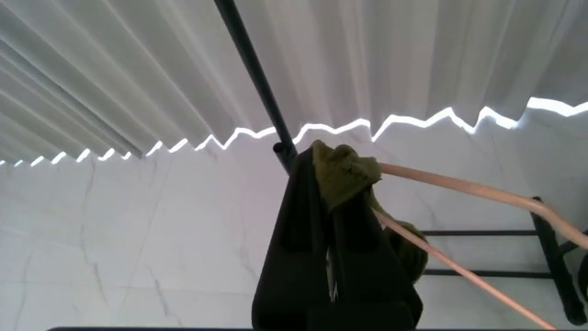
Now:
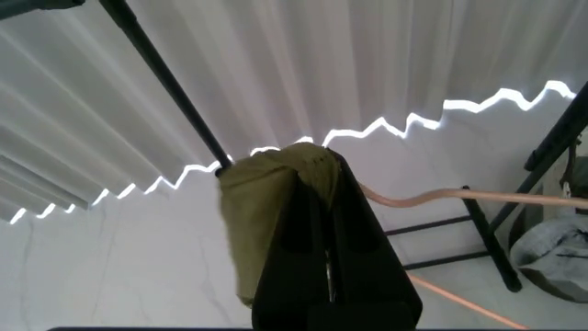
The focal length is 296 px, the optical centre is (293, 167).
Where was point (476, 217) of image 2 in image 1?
[543, 234]
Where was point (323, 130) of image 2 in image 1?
[383, 114]
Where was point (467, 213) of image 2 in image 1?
[533, 228]
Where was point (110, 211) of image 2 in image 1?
[161, 164]
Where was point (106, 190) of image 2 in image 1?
[159, 142]
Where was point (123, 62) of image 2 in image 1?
[191, 18]
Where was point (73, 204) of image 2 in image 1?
[129, 152]
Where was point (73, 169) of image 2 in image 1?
[133, 119]
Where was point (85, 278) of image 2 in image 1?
[134, 222]
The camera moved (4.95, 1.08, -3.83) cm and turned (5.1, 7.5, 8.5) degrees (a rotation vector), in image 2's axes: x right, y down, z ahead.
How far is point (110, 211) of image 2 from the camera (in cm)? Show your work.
Same point in image 1: (161, 164)
Lens distortion: small
With the camera's turn undone = (161, 164) rotated by (-5.1, -7.5, -8.5) degrees = (114, 215)
Shift in x = 114 - 110 = 4 px, too small to triangulate
Estimated depth ~ 161.3 cm
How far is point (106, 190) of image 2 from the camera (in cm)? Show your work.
Same point in image 1: (159, 142)
Lens distortion: small
With the camera's turn undone = (159, 142) rotated by (-5.1, -7.5, -8.5) degrees = (109, 192)
Shift in x = 109 - 106 = 3 px, too small to triangulate
Estimated depth ~ 163.9 cm
